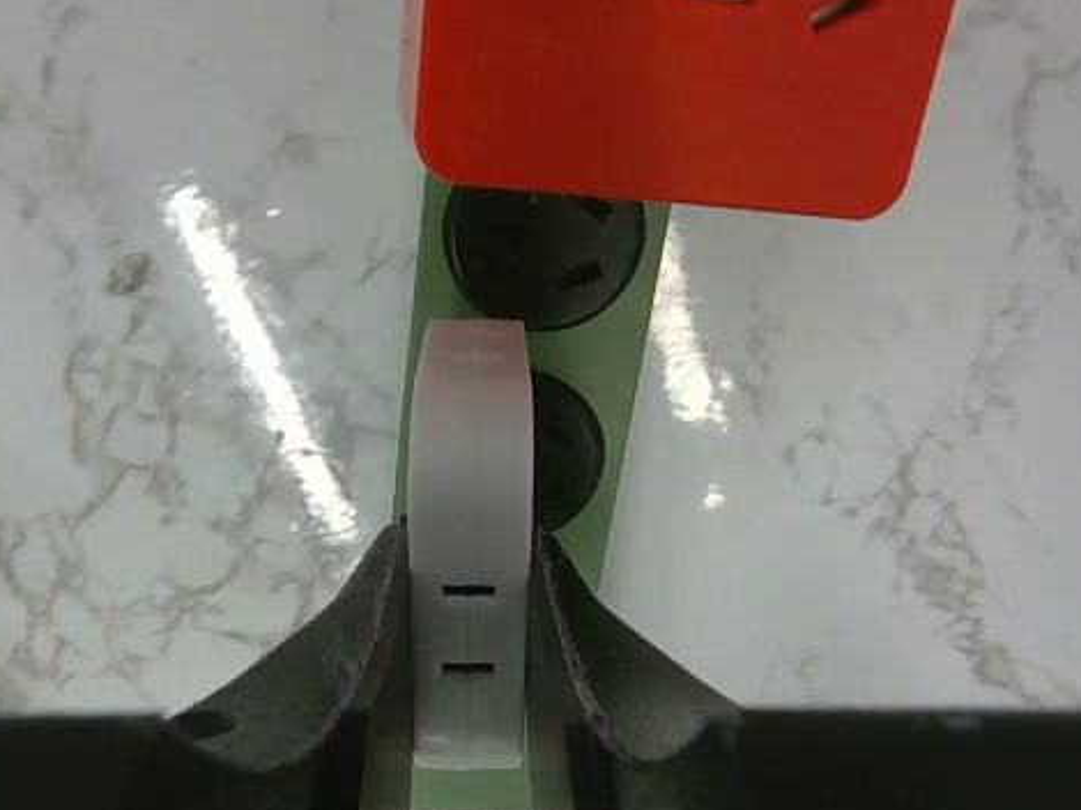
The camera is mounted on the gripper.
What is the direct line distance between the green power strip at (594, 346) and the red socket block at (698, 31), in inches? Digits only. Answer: 2.7
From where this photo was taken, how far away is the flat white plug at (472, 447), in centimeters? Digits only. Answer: 12.2
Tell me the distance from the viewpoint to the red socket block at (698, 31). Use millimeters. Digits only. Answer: 116
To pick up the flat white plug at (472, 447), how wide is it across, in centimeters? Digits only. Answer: 1.7
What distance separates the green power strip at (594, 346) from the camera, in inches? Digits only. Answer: 6.8
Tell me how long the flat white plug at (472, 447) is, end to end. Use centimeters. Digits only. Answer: 6.8
